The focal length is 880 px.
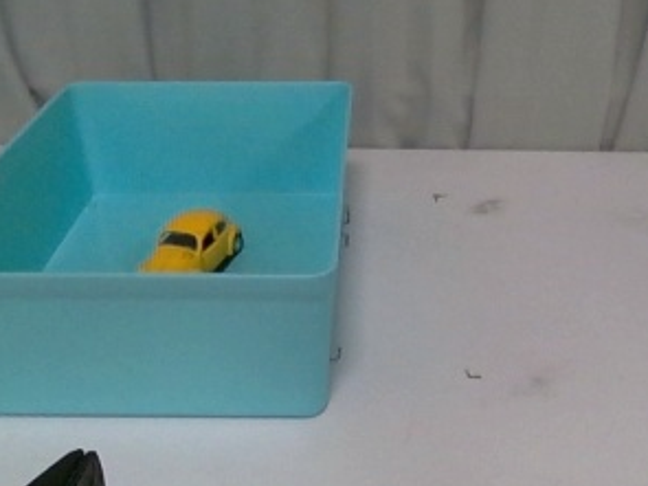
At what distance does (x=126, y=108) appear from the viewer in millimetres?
733

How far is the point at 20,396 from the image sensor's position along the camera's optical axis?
50.5 cm

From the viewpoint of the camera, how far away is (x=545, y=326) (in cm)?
57.3

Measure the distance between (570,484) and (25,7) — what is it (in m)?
0.578

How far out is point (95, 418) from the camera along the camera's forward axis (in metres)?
0.508

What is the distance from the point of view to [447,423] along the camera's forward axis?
492 millimetres

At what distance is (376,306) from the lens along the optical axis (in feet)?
1.969

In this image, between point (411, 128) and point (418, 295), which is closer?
point (418, 295)

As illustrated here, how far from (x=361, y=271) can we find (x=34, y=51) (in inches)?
13.76

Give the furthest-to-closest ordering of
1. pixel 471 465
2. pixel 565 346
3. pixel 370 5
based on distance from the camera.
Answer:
pixel 370 5 → pixel 565 346 → pixel 471 465

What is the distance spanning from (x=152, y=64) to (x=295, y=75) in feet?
0.399

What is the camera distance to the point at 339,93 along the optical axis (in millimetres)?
707

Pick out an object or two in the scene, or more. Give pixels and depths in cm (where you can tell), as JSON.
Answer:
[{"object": "turquoise bin", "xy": [126, 350]}, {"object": "yellow beetle toy", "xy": [194, 245], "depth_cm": 59.8}]

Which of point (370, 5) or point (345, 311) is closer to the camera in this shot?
point (345, 311)

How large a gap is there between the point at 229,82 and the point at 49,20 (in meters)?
0.167

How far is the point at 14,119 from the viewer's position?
2.570ft

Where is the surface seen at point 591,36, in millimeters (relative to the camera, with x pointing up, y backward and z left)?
(168, -711, -219)

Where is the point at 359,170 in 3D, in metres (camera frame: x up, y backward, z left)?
(0.066, -0.811, -0.033)
